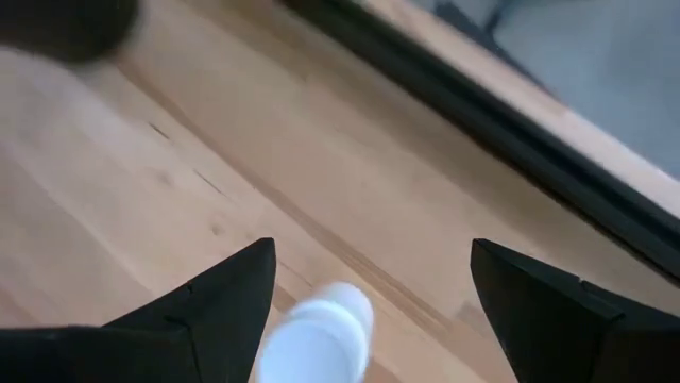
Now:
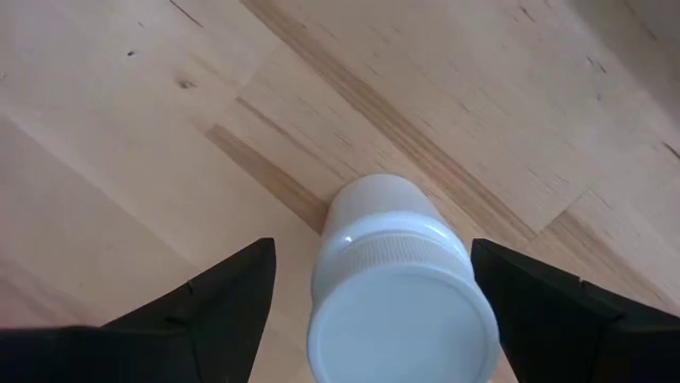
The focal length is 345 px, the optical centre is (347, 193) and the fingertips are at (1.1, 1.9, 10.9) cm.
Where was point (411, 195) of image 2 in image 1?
[347, 294]
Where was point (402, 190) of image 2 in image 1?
[341, 291]
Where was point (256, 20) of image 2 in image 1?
[258, 191]
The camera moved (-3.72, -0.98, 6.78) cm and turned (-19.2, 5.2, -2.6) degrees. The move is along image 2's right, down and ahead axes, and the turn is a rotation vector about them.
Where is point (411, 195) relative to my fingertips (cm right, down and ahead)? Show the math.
In image 1: (347, 294)
Lens distortion: small
Without the rotation = (347, 294) rotated by (19.2, -5.2, 2.6) degrees = (314, 175)
Shift in x = 314 - 411 = -97 px
Pixels from centre = 314 - 347 = -33 px
Depth = (focal length × move right - pixels from centre × move ahead) / shift = (345 × (-3.72) - (-33) × 6.78) / (-97) = (-1283.4 - (-223.74)) / (-97) = -1059.66 / (-97) = 10.9 cm
Right of the camera = (x - centre x) × depth / focal length = (411 - 347) × 10.9 / 345 = 2.0 cm
Down from the camera = (y - centre y) × depth / focal length = (195 - 193) × 10.9 / 345 = 0.1 cm
From the fingertips = (right, down, depth) - fingertips = (2.0, 0.1, 10.9) - (1.1, 1.9, 10.9) = (0.9, -1.8, 0.0) cm
Would closing now pinch that exact spot? maybe
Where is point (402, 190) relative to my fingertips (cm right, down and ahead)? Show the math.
In image 1: (341, 291)
Lens distortion: small
Without the rotation = (341, 291) rotated by (19.2, -5.2, 2.6) degrees = (308, 172)
Shift in x = 308 - 402 = -94 px
Pixels from centre = 308 - 347 = -39 px
Depth = (focal length × move right - pixels from centre × move ahead) / shift = (345 × (-3.72) - (-39) × 6.78) / (-94) = (-1283.4 - (-264.42)) / (-94) = -1018.98 / (-94) = 10.8 cm
Right of the camera = (x - centre x) × depth / focal length = (402 - 347) × 10.8 / 345 = 1.7 cm
Down from the camera = (y - centre y) × depth / focal length = (190 - 193) × 10.8 / 345 = -0.1 cm
From the fingertips = (right, down, depth) - fingertips = (1.7, -0.1, 10.8) - (1.1, 1.9, 10.9) = (0.6, -2.0, -0.1) cm
Would closing now pinch that exact spot? no
